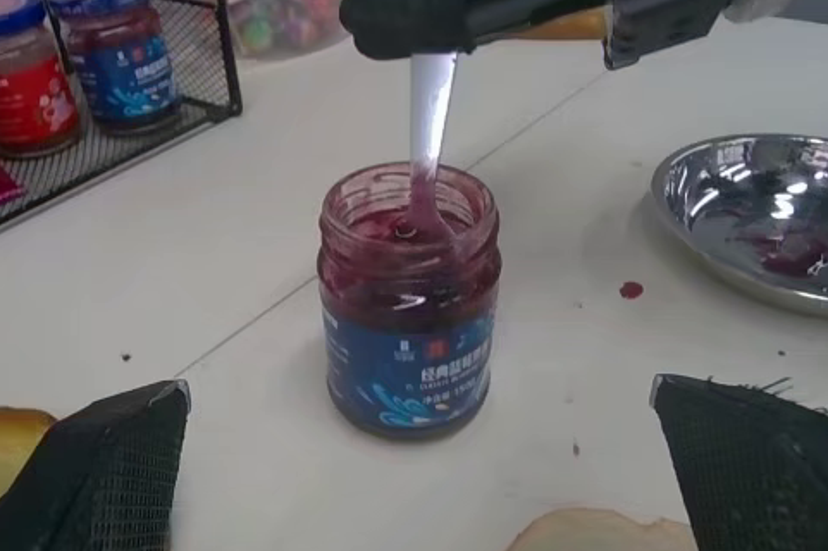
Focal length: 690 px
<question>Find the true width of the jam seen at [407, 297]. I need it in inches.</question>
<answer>Maybe 2.1 in.</answer>
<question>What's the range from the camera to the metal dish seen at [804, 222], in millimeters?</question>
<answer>Approximately 317 mm.</answer>
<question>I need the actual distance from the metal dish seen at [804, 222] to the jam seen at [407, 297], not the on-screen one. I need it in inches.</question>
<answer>9.1 in</answer>
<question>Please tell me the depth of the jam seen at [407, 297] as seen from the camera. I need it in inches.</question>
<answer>About 7.9 in from the camera.</answer>
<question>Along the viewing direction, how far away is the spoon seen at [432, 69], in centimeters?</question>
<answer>Roughly 20.1 cm.</answer>
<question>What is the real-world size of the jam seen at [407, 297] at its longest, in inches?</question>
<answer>It measures roughly 3.5 in.</answer>
